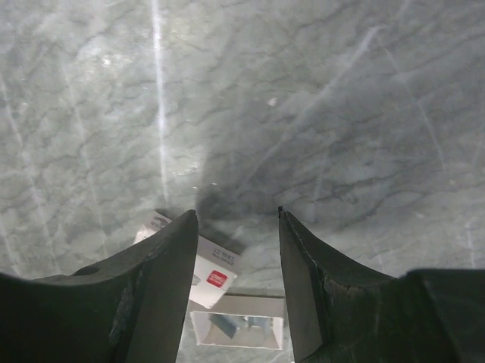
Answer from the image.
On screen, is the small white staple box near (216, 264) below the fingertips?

yes

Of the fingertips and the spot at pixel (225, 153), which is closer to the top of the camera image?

the spot at pixel (225, 153)

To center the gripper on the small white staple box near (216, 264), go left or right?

left

